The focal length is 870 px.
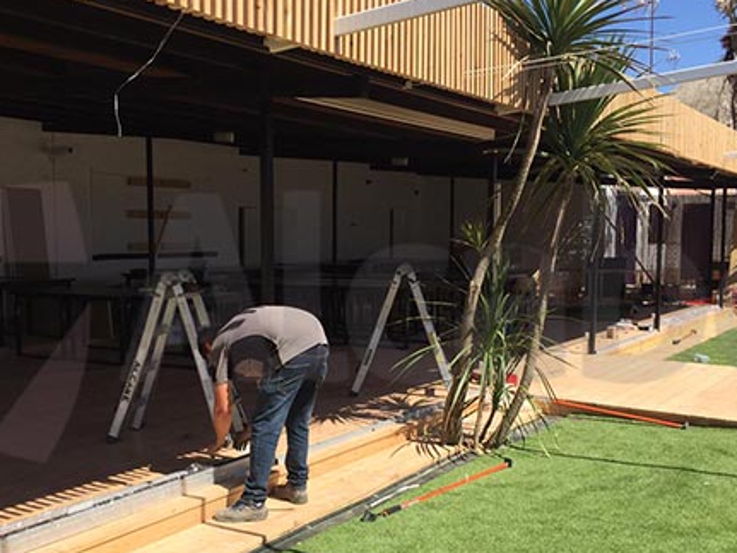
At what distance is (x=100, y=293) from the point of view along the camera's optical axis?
884 cm

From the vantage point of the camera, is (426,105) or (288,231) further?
(288,231)

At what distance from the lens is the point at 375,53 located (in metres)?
5.48

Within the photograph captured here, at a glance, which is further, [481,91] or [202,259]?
[202,259]

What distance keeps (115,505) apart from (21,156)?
7.52 metres

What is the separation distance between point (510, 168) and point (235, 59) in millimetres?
9613

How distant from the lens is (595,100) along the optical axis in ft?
22.4

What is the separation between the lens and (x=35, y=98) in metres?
7.29

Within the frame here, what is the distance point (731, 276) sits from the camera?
21.5 meters

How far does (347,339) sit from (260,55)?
605 centimetres

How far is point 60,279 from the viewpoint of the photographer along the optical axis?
1037 centimetres

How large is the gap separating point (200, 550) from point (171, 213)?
9.11m

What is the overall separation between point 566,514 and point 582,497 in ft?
1.26

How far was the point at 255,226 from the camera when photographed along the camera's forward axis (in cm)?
1478

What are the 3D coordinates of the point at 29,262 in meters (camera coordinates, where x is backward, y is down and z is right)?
(-10.92, -0.18, -4.31)

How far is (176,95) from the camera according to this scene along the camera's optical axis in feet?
21.1

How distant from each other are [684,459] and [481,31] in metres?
3.52

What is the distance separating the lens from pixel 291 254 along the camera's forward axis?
50.2 feet

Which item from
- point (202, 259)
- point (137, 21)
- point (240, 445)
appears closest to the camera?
point (137, 21)

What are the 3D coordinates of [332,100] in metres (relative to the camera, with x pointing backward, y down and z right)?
(-6.39, -1.27, -0.26)

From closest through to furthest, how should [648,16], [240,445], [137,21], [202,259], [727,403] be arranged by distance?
[137,21] < [240,445] < [648,16] < [727,403] < [202,259]

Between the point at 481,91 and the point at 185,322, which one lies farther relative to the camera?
the point at 481,91

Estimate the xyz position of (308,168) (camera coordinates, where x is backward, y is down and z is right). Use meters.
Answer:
(-15.57, -1.91, -1.07)
